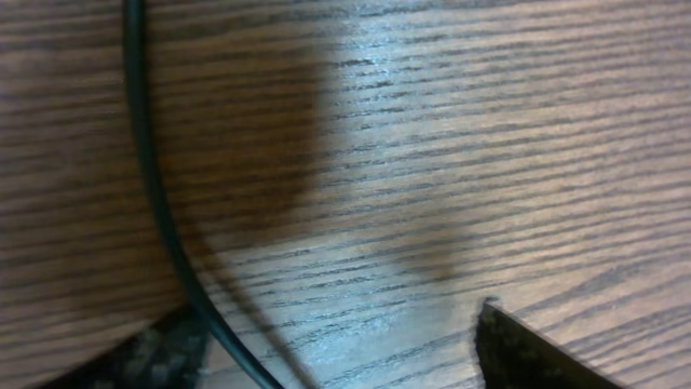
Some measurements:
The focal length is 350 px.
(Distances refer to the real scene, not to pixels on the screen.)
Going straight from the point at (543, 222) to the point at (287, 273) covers 7.9 cm.
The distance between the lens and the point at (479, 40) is 8.8 cm.
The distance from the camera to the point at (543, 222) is 10.7 cm.
